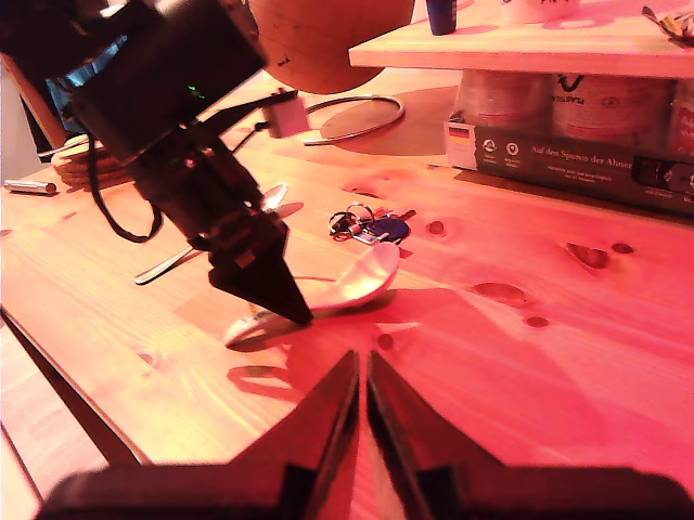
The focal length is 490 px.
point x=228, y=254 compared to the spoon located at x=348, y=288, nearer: point x=228, y=254
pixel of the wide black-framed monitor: wide black-framed monitor not found
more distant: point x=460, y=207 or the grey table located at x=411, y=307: grey table not visible
